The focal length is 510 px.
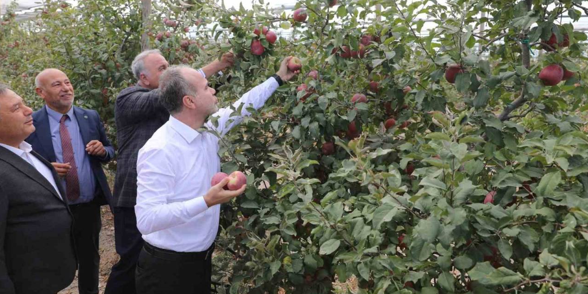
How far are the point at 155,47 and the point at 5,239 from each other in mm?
2777

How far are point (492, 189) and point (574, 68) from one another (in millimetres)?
528

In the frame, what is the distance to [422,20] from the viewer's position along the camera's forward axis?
2.01 metres

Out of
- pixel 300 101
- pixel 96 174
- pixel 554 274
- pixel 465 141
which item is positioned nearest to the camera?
pixel 554 274

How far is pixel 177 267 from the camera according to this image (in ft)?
6.83

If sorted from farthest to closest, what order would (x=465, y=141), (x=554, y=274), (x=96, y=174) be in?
(x=96, y=174) → (x=465, y=141) → (x=554, y=274)

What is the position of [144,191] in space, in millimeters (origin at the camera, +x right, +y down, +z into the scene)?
(-560, 167, 1917)

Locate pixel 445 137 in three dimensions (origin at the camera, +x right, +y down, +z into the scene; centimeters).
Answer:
(38, -2, 129)

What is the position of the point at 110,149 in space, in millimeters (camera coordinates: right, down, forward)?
(-1213, 17, 3379)

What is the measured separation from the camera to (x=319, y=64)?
2.57 metres

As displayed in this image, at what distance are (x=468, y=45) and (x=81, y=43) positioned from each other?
363 centimetres

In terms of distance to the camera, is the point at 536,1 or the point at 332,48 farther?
the point at 332,48

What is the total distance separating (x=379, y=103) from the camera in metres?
2.52

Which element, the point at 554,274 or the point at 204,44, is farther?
the point at 204,44

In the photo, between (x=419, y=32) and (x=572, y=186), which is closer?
(x=572, y=186)

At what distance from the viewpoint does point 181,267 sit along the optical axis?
6.85ft

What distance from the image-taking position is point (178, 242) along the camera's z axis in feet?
6.77

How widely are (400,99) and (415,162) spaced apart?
0.37m

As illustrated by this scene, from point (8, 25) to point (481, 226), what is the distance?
407 inches

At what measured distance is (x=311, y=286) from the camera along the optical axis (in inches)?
81.7

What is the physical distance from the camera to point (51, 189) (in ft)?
7.25

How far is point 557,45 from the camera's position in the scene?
1.88 m

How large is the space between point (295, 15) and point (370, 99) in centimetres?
54
